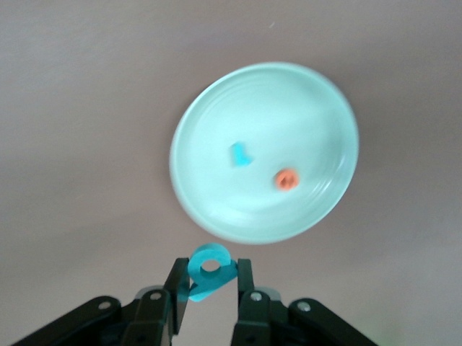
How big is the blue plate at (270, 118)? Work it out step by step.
True size ≈ 20.3 cm
Edge pixels: (196, 221), (333, 84)
Apparent size = √((333 - 196)² + (221 - 84)²) = 194 px
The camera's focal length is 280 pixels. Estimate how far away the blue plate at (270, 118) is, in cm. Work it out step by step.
Distance from the camera = focal length × true size / apparent size = 280 × 20.3 / 194 = 29.3 cm
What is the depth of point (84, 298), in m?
0.375
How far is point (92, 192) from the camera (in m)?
0.317
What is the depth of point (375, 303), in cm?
42.9
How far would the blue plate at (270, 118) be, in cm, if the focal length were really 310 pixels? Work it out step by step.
Distance from the camera = focal length × true size / apparent size = 310 × 20.3 / 194 = 32.4 cm
